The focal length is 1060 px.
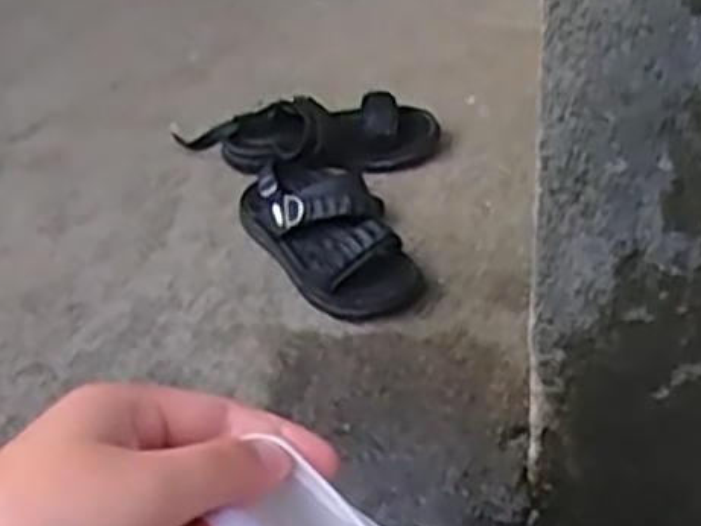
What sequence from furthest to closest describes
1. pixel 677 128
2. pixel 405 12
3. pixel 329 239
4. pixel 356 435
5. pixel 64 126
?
pixel 405 12, pixel 64 126, pixel 329 239, pixel 356 435, pixel 677 128

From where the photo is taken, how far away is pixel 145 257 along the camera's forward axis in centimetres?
104.3

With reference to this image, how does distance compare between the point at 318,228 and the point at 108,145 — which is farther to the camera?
the point at 108,145

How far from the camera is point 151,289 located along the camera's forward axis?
3.338 feet

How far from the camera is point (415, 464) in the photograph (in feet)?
2.81

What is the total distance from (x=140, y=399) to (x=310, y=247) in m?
0.66

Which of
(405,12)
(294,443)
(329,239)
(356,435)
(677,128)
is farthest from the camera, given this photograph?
(405,12)

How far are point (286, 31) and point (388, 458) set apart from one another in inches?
24.31

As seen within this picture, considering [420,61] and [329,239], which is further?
[420,61]

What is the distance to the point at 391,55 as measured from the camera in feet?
4.20

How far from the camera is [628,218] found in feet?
2.14

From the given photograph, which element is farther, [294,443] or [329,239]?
[329,239]

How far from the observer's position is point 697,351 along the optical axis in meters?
0.69

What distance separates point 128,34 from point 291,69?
0.21 metres

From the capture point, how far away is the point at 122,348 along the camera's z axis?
97.4 cm

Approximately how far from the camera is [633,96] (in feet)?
1.99

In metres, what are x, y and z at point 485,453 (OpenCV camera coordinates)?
(0.108, 0.153, 0.849)

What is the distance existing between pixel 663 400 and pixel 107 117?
687mm

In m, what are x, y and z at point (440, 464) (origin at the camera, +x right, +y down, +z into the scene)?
(0.072, 0.162, 0.852)

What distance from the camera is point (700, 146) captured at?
0.61 metres

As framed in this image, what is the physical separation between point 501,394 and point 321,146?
320 millimetres

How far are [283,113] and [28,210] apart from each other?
0.28 meters

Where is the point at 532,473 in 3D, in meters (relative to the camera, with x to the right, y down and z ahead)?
(0.140, 0.162, 0.813)
